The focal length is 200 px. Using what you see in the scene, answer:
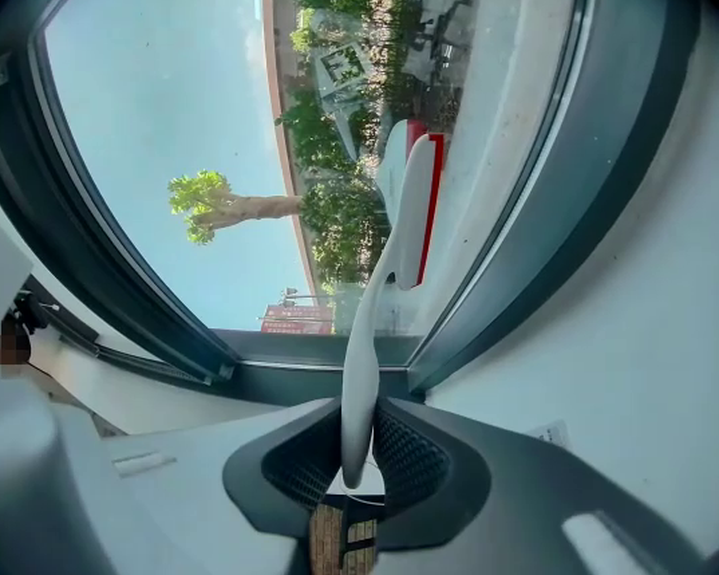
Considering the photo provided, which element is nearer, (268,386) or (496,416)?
(496,416)

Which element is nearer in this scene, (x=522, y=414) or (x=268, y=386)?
(x=522, y=414)

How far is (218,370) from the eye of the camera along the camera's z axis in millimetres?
535

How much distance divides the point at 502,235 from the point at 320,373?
1.962ft

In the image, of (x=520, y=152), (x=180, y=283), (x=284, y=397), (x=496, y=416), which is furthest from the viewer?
(x=284, y=397)

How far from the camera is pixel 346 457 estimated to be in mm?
81

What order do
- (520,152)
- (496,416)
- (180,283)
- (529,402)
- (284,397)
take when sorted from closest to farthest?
(520,152) → (529,402) → (496,416) → (180,283) → (284,397)

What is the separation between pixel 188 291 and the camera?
0.372 meters

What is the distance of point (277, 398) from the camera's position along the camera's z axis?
552 mm

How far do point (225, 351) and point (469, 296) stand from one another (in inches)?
26.68

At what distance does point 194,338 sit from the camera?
44.0cm

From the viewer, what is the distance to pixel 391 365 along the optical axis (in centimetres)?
60.6

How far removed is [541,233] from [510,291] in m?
0.067

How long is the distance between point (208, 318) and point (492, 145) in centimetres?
64.4

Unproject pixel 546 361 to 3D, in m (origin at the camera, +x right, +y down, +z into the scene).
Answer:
(0.201, 0.076, 0.159)

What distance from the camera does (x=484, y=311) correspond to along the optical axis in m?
0.225

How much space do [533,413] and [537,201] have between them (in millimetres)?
229

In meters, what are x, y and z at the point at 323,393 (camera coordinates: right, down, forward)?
(-0.113, 0.322, 0.564)

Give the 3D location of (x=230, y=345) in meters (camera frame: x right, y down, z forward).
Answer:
(-0.416, 0.180, 0.575)

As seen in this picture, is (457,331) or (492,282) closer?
(492,282)

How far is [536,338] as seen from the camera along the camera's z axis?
0.179m

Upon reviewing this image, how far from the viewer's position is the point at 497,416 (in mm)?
221

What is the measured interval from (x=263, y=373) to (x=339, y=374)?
25.6 cm
